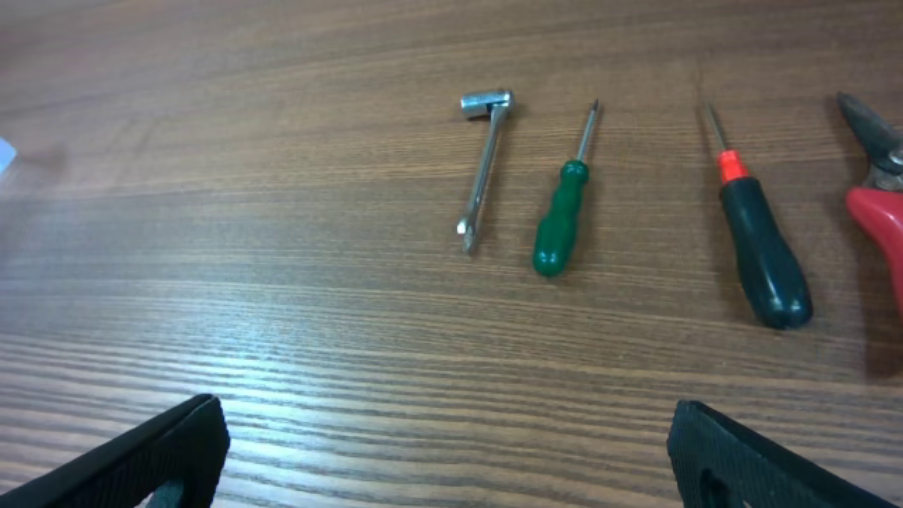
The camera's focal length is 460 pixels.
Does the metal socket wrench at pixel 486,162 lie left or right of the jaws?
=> I'm going with right.
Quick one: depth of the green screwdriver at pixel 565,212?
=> Roughly 23 cm.
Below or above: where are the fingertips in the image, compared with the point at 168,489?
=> In the image, the fingertips are above the point at 168,489.
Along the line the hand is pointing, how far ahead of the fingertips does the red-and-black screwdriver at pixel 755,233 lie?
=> Still 12 cm.
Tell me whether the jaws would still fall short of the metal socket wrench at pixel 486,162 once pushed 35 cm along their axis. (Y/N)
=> N
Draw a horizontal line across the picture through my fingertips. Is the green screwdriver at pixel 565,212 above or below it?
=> In the picture, the green screwdriver at pixel 565,212 is above the fingertips.
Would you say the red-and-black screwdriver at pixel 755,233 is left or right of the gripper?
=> I'd say right.
